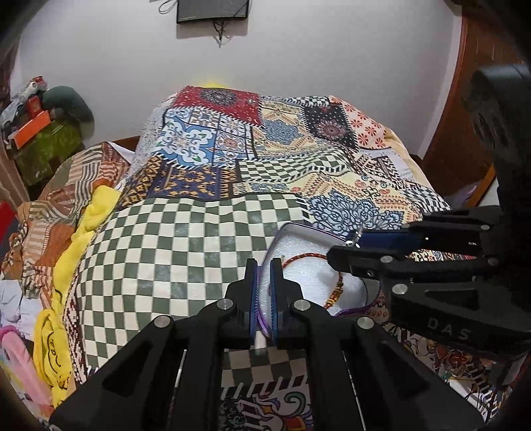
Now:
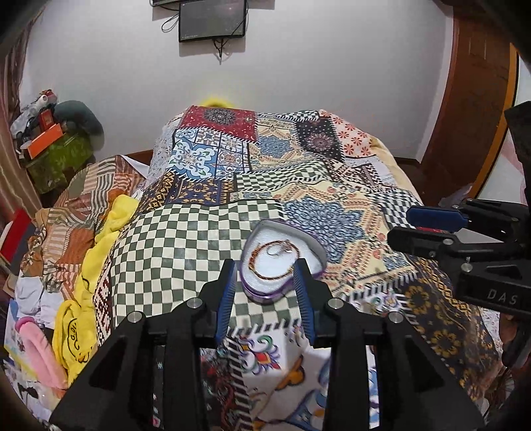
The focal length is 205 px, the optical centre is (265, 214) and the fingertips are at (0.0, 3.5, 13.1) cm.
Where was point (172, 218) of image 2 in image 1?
[152, 219]
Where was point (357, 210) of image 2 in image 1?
[396, 211]
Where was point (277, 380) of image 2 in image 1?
out of view
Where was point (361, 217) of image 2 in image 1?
[402, 220]
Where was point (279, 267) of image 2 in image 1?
[315, 295]
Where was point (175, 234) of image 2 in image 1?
[156, 243]
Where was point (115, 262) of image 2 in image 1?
[81, 278]
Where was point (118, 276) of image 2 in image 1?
[84, 299]
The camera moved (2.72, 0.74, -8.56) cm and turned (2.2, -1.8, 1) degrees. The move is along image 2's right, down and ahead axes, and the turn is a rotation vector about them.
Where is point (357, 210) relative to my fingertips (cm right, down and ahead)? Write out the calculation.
In image 1: (396, 211)
Lens distortion: too large to triangulate
Depth ≈ 30.3 cm
Right of the camera ≈ 14.7 cm
Down from the camera ≈ -0.5 cm
From the fingertips = (right, down, depth) - fingertips = (14.7, -0.5, 30.3) - (0.0, 3.5, 13.1) = (14.7, -4.0, 17.2) cm
Between the fingers? no
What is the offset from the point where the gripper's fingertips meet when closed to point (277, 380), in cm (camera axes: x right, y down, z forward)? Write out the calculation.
In image 1: out of view, so can't triangulate
Depth ≈ 14.0 cm
Right of the camera ≈ 1.1 cm
Down from the camera ≈ 15.1 cm
From the fingertips = (right, down, depth) - fingertips = (1.1, 15.1, 14.0) - (0.0, 3.5, 13.1) = (1.1, 11.6, 0.9) cm
Between the fingers? no
